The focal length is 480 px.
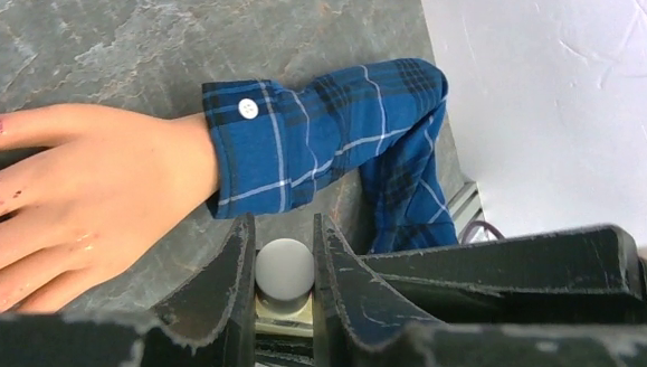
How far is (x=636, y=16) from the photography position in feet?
1.905

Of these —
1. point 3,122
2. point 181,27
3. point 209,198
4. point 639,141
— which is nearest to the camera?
point 3,122

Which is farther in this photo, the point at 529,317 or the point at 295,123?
the point at 295,123

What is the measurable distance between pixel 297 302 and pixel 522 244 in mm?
82

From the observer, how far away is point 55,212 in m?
0.203

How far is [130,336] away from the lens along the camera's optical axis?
0.034 m

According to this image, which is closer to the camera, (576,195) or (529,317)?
(529,317)

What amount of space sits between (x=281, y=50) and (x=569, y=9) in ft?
1.377

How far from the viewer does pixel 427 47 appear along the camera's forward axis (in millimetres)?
659

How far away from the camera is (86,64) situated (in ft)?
0.839

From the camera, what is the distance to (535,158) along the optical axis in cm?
69.4

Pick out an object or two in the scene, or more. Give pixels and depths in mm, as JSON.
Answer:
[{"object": "white cap", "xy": [283, 270], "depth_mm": 117}]

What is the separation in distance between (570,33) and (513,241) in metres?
0.564

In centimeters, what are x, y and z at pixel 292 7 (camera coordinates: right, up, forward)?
(-2.8, 15.4, 41.7)

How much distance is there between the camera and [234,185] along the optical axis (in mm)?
274

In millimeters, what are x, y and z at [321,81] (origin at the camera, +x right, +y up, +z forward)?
(-2, 83, 391)

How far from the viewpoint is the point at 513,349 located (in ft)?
0.114

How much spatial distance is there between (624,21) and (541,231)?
298 mm
